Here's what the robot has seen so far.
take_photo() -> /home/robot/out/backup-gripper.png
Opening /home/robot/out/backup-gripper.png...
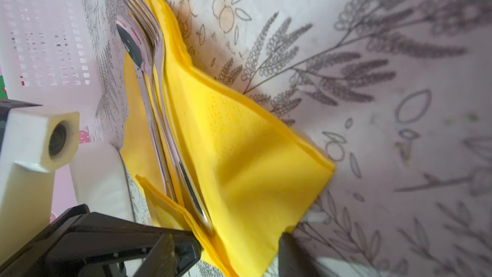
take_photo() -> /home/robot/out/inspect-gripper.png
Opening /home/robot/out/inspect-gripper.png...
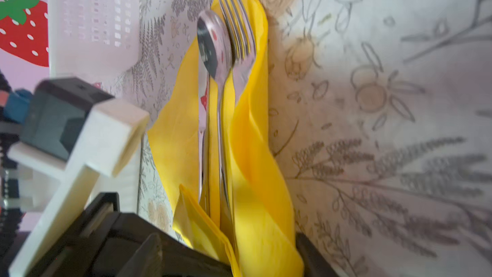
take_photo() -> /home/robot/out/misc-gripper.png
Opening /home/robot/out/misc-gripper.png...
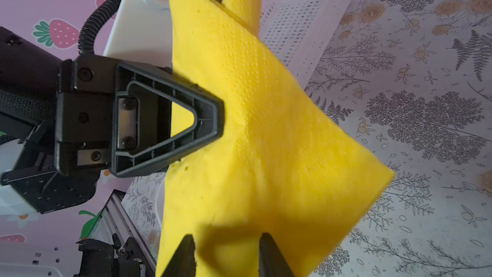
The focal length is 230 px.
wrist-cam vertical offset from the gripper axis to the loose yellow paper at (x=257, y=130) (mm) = up by 43
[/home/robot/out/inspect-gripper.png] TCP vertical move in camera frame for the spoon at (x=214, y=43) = up
